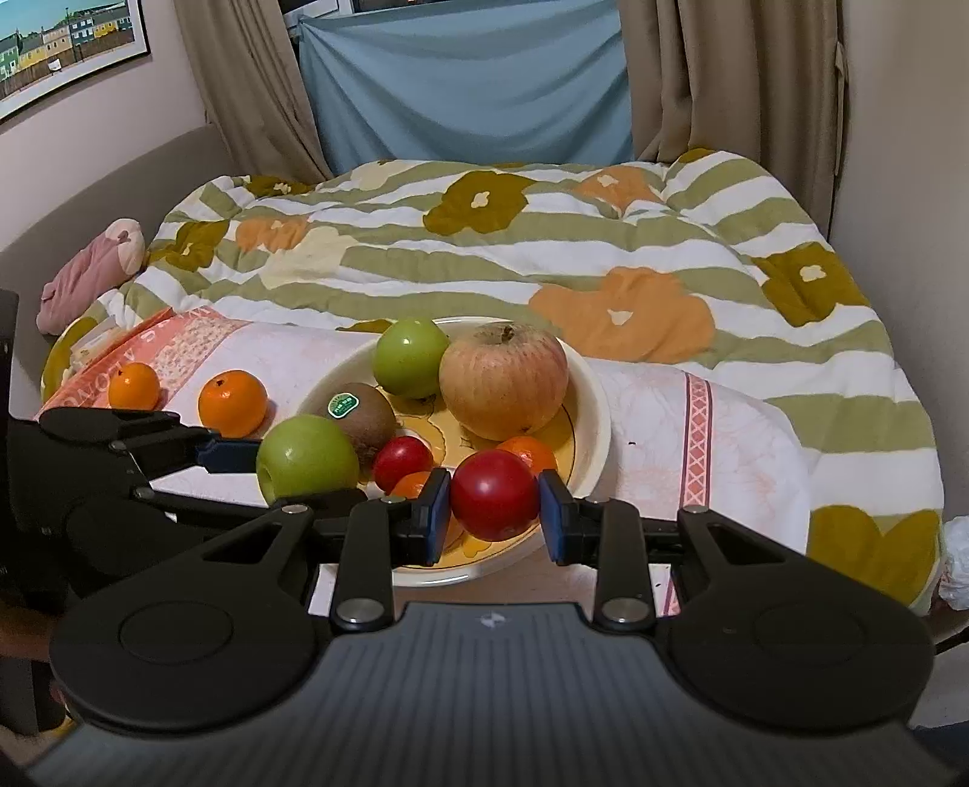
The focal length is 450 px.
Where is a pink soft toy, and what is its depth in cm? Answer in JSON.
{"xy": [112, 258], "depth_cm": 84.9}
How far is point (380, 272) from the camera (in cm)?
84.6
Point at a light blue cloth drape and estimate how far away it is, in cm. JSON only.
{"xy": [455, 80], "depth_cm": 126.8}
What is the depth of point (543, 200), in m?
0.843
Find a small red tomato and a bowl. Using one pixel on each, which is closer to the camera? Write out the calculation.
Small red tomato: pixel (492, 487), depth ≈ 13.2 cm
Bowl: pixel (580, 433), depth ≈ 26.0 cm
Comparison: 13.2 < 26.0
Closer to the camera: small red tomato
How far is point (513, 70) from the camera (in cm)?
120.3
